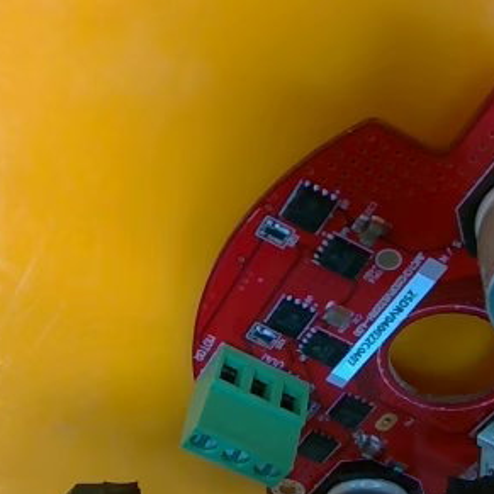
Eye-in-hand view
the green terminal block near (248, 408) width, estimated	1.7 centimetres.
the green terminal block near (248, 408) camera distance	9.6 centimetres.
